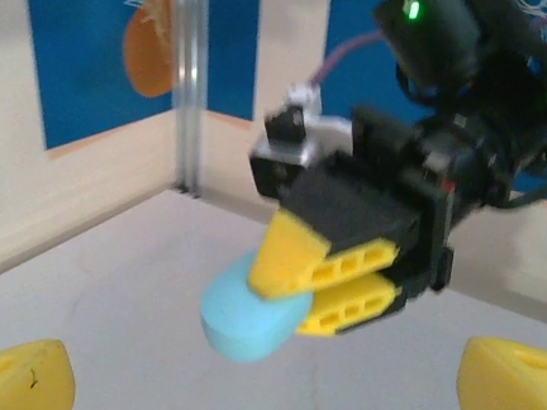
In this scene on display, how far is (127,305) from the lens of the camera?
577mm

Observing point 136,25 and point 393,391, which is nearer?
point 393,391

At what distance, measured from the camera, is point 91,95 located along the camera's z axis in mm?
680

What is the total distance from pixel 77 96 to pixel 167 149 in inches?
8.71

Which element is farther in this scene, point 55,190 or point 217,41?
point 217,41

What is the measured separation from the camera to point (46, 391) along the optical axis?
8.3 centimetres

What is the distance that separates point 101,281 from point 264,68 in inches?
15.45

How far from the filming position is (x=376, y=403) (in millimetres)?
479

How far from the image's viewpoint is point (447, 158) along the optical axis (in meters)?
0.22

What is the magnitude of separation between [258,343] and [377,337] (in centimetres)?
38.0

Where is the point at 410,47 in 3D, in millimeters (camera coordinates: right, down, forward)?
(77, -89, 278)

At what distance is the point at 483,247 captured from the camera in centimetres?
68.5

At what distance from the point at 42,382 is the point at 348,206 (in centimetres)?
16.6

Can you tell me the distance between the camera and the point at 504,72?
0.28 meters

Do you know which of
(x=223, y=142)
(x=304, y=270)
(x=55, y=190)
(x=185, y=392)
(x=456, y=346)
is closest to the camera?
(x=304, y=270)

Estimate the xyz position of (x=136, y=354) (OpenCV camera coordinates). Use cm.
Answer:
(-14.0, 15.3, 51.0)

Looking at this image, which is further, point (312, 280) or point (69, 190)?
point (69, 190)

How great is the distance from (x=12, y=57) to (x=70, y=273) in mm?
270

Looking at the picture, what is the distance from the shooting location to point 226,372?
1.638ft

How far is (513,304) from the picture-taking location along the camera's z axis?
68.8cm

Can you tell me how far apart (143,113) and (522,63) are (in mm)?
614

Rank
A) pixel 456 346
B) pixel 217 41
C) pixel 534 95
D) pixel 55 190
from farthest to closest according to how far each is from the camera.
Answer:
pixel 217 41 → pixel 55 190 → pixel 456 346 → pixel 534 95

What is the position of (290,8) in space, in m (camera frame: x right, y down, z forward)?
(0.024, -0.283, 0.702)
